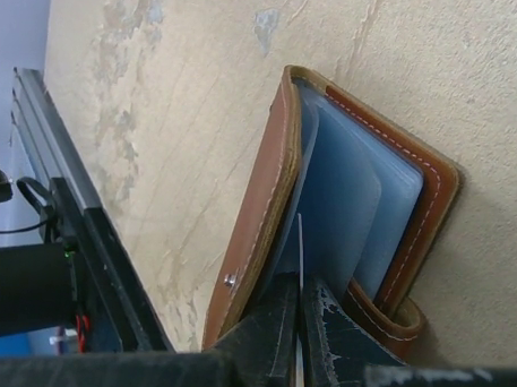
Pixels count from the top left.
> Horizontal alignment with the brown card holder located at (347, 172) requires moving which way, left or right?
In the photo, the brown card holder is found to the right of the gripper.
